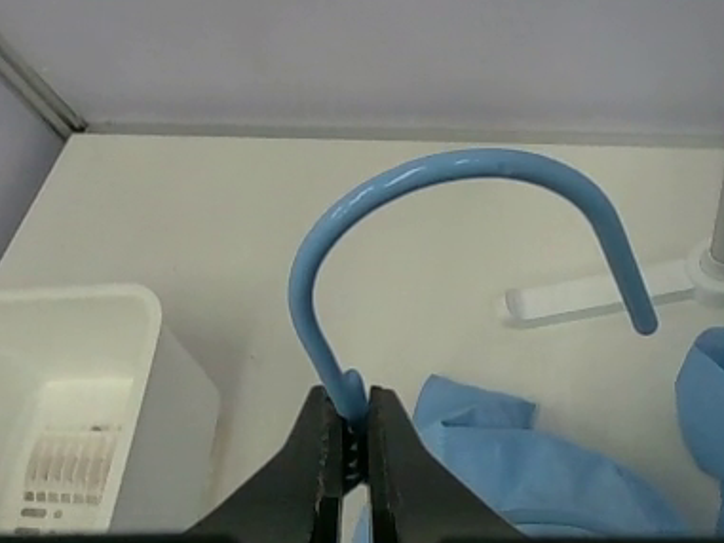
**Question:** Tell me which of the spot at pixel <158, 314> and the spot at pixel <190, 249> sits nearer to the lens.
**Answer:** The spot at pixel <158, 314>.

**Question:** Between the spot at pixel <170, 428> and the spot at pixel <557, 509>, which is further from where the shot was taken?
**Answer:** The spot at pixel <170, 428>.

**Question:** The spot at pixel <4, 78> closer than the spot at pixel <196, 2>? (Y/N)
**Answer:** N.

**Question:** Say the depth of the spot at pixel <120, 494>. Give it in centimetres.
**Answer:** Approximately 50.8 centimeters.

